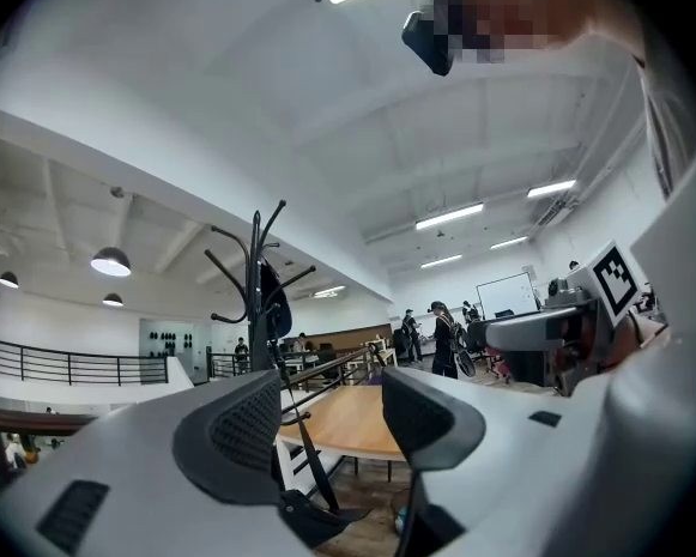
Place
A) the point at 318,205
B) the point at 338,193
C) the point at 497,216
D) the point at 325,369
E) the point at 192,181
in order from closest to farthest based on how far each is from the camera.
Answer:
the point at 192,181 → the point at 325,369 → the point at 318,205 → the point at 338,193 → the point at 497,216

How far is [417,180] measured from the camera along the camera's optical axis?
295.6 centimetres

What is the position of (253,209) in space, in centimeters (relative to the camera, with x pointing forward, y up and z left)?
(125.4, 55.0, 73.3)

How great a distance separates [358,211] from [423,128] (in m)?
1.874

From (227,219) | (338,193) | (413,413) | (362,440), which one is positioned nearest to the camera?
(413,413)

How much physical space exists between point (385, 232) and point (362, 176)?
1.653 meters

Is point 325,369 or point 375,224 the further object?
point 375,224

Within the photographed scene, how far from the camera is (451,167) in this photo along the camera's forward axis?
269.0 cm

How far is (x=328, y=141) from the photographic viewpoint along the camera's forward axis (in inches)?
86.41

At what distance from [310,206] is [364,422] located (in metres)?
2.250

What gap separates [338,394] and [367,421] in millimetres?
648

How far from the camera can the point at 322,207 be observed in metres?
2.504

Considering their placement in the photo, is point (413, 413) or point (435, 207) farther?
point (435, 207)

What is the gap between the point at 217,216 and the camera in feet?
3.311

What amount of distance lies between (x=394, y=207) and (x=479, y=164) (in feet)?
6.044

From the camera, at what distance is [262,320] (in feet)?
1.410

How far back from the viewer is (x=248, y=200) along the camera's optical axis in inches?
48.16

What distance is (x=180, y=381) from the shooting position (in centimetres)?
241.4

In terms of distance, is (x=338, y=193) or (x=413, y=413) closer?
(x=413, y=413)

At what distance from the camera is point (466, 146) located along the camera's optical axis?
90.56 inches

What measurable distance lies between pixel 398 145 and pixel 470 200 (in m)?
2.252

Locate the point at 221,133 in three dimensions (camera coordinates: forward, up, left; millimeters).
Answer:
(1034, 1199, 1011)

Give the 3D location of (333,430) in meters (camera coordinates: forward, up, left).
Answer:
(0.774, -0.798, 0.064)
